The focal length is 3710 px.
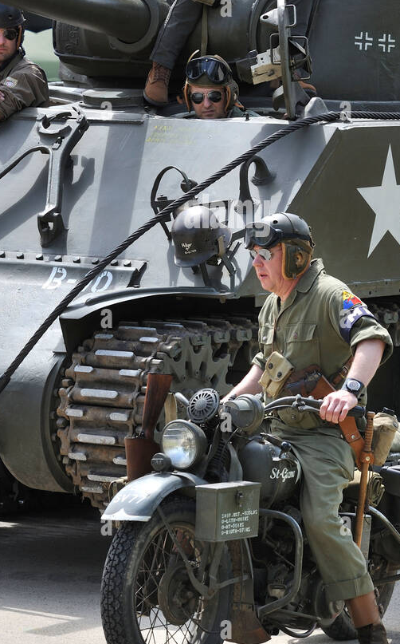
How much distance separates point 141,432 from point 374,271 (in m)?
3.73

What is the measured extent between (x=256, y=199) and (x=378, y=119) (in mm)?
1815

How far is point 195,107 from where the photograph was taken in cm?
1873

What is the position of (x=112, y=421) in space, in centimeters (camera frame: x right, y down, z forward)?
(-37, 42, 1583)

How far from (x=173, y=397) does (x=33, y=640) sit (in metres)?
1.17

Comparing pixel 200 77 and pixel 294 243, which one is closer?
pixel 294 243

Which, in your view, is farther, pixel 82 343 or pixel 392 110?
pixel 392 110

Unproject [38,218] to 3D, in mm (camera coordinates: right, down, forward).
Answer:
(-773, -496, 17797)

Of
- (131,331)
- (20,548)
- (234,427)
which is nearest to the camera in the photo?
(234,427)

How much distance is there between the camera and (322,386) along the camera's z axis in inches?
569

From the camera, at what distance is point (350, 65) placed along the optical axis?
19.9 metres

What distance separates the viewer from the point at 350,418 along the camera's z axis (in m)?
14.2

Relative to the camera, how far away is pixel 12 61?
19923 millimetres

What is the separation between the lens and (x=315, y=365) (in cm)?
1448

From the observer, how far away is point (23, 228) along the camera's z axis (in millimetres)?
18158

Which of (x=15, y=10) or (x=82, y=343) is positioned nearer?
(x=82, y=343)

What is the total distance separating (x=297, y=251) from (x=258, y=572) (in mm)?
1247

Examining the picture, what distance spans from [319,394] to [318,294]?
40 centimetres

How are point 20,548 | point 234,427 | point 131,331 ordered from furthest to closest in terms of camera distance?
point 20,548 → point 131,331 → point 234,427

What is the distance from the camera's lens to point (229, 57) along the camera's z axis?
19.5 metres

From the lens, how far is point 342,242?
17.9 m

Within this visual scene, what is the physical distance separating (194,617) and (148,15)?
20.5ft

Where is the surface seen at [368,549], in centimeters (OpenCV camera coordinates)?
(68, 92, 1501)
